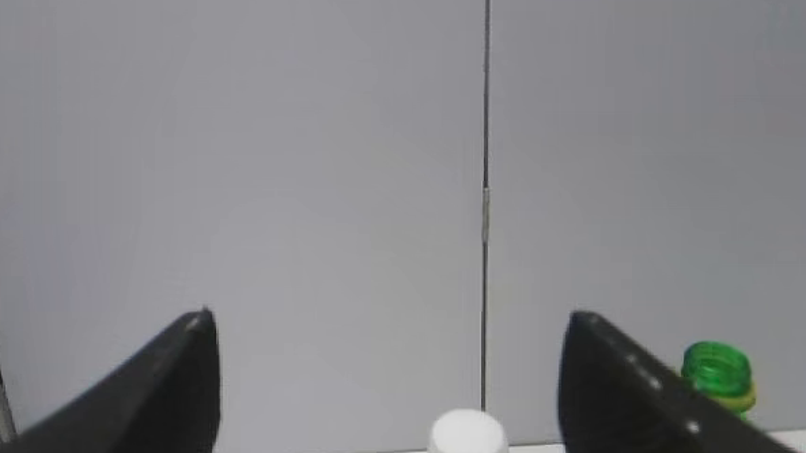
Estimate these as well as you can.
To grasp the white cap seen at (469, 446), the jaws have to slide right.
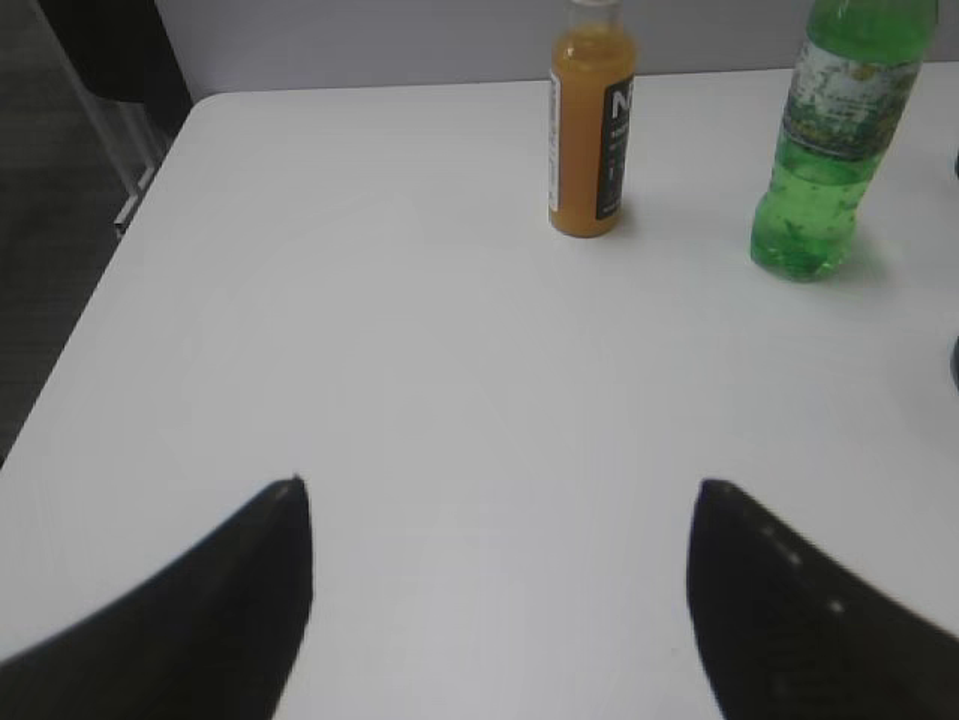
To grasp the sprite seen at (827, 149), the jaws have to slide right.
